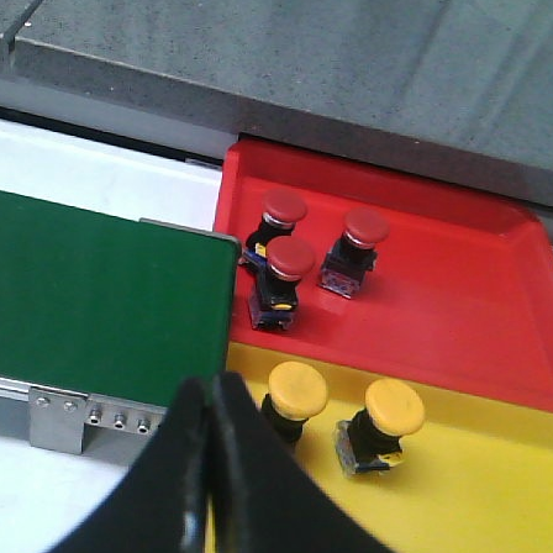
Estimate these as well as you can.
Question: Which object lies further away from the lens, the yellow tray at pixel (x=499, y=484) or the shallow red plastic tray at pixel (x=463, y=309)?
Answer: The shallow red plastic tray

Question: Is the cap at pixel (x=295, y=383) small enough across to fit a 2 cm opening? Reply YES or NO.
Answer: NO

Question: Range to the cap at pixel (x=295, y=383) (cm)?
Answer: Approximately 37.3 cm

